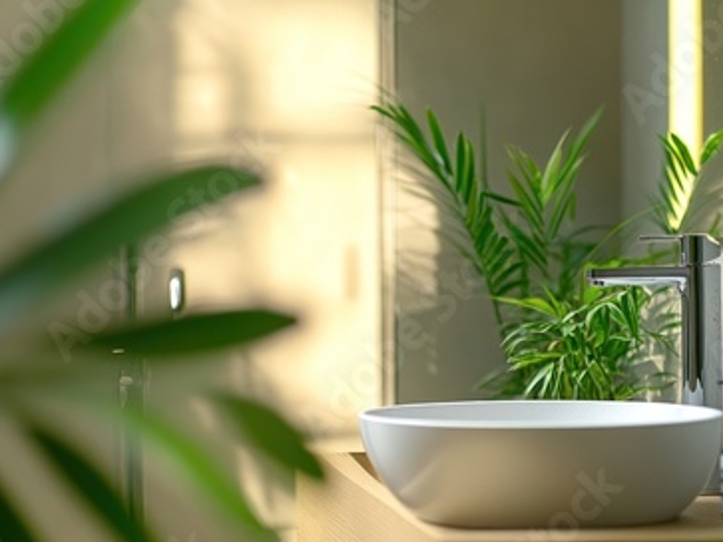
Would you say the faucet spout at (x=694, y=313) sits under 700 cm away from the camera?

Yep

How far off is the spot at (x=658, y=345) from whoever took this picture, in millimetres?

Around 4018 mm

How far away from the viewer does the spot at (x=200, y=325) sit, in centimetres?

Around 124.4 cm

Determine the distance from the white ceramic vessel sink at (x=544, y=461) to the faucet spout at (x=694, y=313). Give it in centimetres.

Around 57.5 cm

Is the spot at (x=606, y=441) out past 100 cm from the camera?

Yep

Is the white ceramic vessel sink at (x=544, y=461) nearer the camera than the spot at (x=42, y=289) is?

Nope

